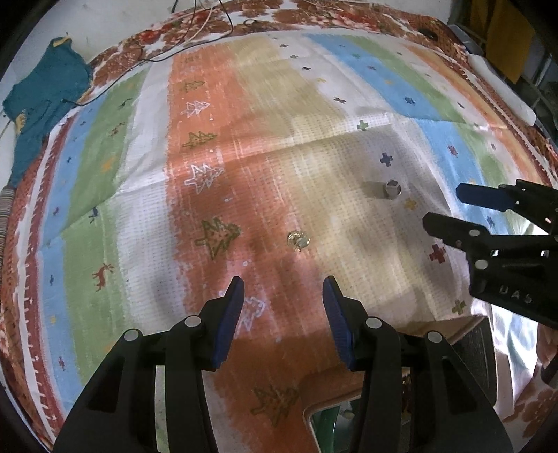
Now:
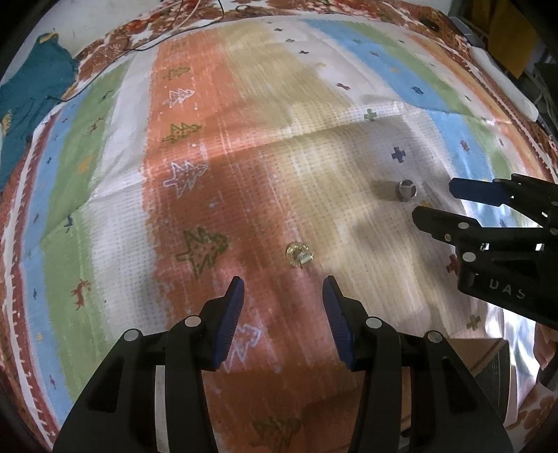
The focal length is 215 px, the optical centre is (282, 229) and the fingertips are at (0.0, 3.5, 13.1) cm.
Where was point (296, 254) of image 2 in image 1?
[295, 240]
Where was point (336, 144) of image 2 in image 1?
[331, 151]
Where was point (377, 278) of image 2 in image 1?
[365, 263]
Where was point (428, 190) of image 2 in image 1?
[413, 189]
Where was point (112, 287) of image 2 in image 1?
[136, 267]
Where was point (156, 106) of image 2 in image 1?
[174, 115]
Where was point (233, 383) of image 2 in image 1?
[239, 350]
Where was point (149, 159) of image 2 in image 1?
[172, 161]
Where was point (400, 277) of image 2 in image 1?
[387, 263]
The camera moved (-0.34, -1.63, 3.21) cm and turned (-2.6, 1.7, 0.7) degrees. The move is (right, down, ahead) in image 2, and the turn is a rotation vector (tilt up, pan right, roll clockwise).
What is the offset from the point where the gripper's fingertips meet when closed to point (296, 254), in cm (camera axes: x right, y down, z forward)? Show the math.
Match in image 1: (295, 240)
Lens distortion: small
Without the rotation = (295, 240) rotated by (2.6, -1.7, -0.7) degrees = (289, 230)
Parallax in y = 230 − 254 = -24 px
Pixels from centre = 230 − 229 = 1 px
Depth = (focal length × move down − pixels from centre × move ahead) / parallax = (215 × (-1.63) − 1 × 3.21) / (-24) = (-350.45 − 3.21) / (-24) = -353.66 / (-24) = 14.7 cm
Right of the camera = (x − centre x) × depth / focal length = (296 − 282) × 14.7 / 215 = 1.0 cm
Down from the camera = (y − centre y) × depth / focal length = (254 − 229) × 14.7 / 215 = 1.7 cm
From the fingertips = (right, down, depth) − fingertips = (1.0, 1.7, 14.7) − (0.0, 3.5, 13.1) = (1.0, -1.8, 1.6) cm
Between the fingers? no
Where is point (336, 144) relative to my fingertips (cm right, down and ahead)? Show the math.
Match in image 1: (331, 151)
Lens distortion: small
Without the rotation = (331, 151) rotated by (2.6, -1.7, -0.7) degrees = (324, 140)
Parallax in x = 324 − 336 = -12 px
Pixels from centre = 324 − 282 = 42 px
Depth = (focal length × move right − pixels from centre × move ahead) / parallax = (215 × (-0.34) − 42 × 3.21) / (-12) = (-73.1 − 134.82) / (-12) = -207.92 / (-12) = 17.3 cm
Right of the camera ≈ 4.6 cm
Down from the camera ≈ -7.4 cm
From the fingertips = (right, down, depth) − fingertips = (4.6, -7.4, 17.3) − (0.0, 3.5, 13.1) = (4.6, -10.9, 4.2) cm
Between the fingers? no
